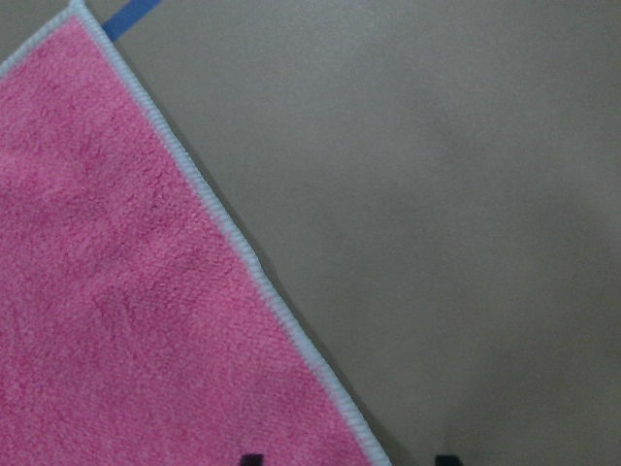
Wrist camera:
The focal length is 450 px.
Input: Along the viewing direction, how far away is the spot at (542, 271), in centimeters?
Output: 15.2 centimeters
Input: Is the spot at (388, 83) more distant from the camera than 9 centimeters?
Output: yes
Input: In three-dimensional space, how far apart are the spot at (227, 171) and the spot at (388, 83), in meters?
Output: 0.071 meters
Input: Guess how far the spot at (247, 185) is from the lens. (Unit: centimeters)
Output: 17.6 centimeters
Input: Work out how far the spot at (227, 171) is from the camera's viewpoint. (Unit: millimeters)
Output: 179 millimeters
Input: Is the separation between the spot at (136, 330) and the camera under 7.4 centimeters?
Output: no
